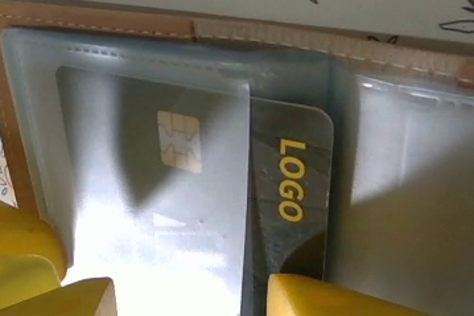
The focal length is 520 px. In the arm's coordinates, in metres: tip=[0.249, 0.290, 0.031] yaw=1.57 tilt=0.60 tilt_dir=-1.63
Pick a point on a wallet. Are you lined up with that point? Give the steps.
Wallet: at (466, 200)
Going straight down, the gripper lands at: (231, 258)
Offset right in the picture ≈ 0.038 m
Offset up in the picture ≈ 0.027 m
Picture right, in the arm's axes = (cos(yaw), sin(yaw)) = (cos(1.57), sin(1.57)) = (0.001, 1.000)
Picture up, in the arm's axes = (-sin(yaw), cos(yaw)) = (-1.000, 0.001)
Move = offset right × picture right + offset up × picture up = 0.038 × (0.001, 1.000) + 0.027 × (-1.000, 0.001) = (-0.027, 0.038) m
Goal = tip + move = (0.249, 0.290) + (-0.027, 0.038) = (0.222, 0.328) m
Distance to move = √((-0.027)² + 0.038²) = 0.047 m
Lined up (within 0.02 m)? 0.047 ≥ 0.02, so no
